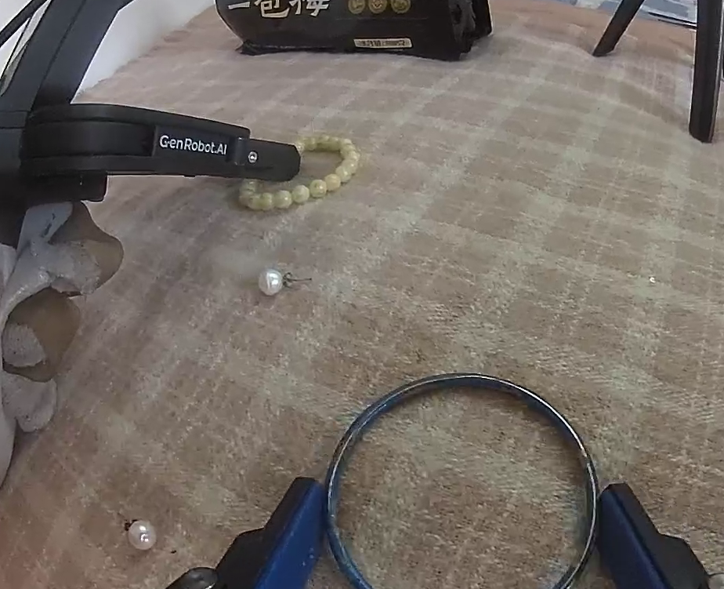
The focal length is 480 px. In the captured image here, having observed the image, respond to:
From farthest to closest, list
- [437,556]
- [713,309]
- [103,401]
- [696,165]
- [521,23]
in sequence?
[521,23] → [696,165] → [103,401] → [713,309] → [437,556]

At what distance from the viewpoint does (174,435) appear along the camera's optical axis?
5.50 inches

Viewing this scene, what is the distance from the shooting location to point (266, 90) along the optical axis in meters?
0.316

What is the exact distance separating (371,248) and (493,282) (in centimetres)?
4.7

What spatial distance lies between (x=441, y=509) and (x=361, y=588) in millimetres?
28

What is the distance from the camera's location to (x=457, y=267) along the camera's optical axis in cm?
16.4

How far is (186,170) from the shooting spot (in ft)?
0.482

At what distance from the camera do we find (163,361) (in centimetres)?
16.1

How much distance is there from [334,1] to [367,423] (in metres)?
0.333

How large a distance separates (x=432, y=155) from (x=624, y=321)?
0.120m

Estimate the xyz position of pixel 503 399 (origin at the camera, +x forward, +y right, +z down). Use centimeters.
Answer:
(12.6, 3.9, 2.9)

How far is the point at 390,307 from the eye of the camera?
15.7 cm

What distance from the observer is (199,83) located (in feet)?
1.199

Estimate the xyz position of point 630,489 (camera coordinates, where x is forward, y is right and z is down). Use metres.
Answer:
(0.093, 0.062, 0.045)

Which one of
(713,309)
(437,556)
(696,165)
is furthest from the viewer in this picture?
(696,165)

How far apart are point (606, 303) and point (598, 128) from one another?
0.423 feet

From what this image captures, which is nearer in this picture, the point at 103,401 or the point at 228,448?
the point at 228,448

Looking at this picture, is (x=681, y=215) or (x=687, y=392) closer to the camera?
(x=687, y=392)

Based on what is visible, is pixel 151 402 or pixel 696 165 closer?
pixel 151 402

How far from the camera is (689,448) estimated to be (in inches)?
4.07

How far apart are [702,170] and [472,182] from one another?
0.118 metres

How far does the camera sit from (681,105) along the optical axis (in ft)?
0.792

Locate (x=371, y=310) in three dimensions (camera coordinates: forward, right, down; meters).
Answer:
(0.157, 0.003, 0.005)
